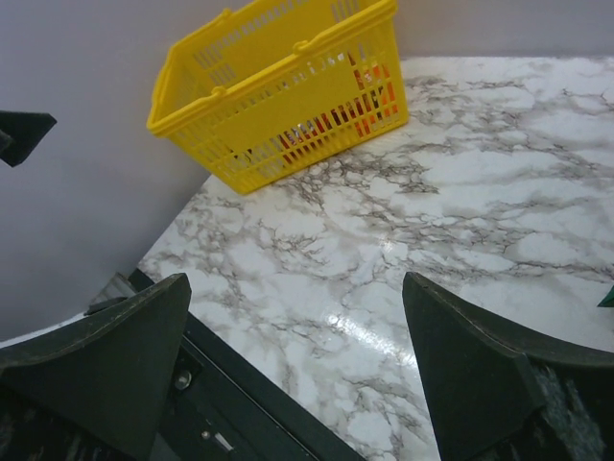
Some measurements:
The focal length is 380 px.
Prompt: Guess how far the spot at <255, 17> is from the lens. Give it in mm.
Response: 783

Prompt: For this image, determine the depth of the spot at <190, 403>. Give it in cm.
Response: 58.0

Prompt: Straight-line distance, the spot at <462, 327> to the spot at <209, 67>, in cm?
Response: 89.5

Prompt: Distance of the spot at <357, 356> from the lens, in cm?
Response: 50.6

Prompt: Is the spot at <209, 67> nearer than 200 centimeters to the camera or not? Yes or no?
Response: yes

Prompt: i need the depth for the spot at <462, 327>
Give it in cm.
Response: 9.1

